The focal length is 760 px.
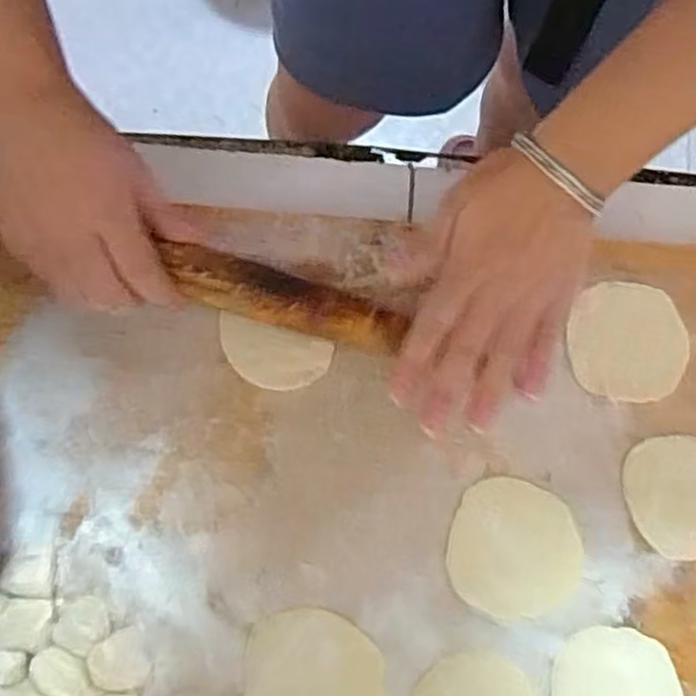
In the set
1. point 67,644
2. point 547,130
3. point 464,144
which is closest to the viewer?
point 547,130

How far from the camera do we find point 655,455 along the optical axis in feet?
1.400

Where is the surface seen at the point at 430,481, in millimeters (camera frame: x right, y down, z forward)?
(47, 72, 431)

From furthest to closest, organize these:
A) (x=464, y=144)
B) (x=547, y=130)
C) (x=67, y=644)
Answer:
(x=464, y=144) > (x=67, y=644) > (x=547, y=130)

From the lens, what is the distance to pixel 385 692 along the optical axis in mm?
417

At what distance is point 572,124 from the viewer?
1.214 ft

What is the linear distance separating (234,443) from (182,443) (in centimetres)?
2.9

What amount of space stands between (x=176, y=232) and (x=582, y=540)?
0.278m

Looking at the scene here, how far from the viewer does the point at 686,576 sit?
1.370 ft

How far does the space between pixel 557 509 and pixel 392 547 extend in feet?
0.307

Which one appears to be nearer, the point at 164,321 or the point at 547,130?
the point at 547,130

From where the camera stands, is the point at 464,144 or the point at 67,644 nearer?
the point at 67,644

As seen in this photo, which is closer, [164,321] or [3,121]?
[3,121]

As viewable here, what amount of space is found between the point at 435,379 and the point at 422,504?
0.265 feet

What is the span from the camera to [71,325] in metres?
0.448

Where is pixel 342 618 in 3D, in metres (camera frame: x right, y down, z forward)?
(-0.001, 0.142, 0.422)

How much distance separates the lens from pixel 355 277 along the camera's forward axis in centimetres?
45.0

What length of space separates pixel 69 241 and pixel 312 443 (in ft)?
0.556

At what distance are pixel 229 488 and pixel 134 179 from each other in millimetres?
176

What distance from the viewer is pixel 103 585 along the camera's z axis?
43.0 cm

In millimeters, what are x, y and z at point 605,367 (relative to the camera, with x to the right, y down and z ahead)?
(149, 10, 434)

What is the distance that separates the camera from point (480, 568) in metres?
0.424

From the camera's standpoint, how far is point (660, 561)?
41.9cm
